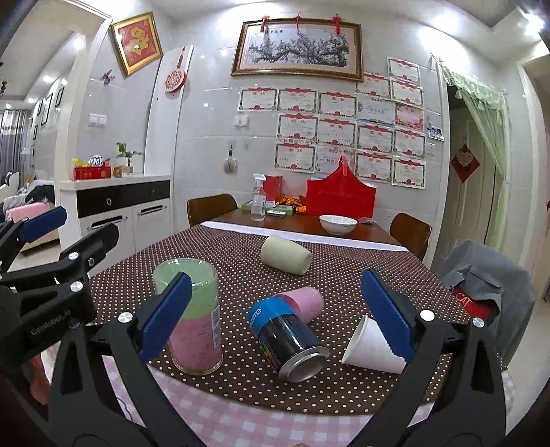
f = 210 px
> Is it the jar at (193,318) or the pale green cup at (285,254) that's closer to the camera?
The jar.
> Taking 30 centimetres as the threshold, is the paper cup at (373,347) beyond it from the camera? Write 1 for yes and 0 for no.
0
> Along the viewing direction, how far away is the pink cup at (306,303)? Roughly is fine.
Around 29 centimetres.
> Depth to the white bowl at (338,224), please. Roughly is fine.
Around 82 centimetres.
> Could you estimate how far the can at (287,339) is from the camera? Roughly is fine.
Around 20 centimetres.
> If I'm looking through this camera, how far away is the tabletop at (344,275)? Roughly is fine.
Around 49 centimetres.
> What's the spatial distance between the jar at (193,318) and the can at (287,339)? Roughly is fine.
Around 10 centimetres.
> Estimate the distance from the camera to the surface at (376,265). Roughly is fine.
Around 56 centimetres.
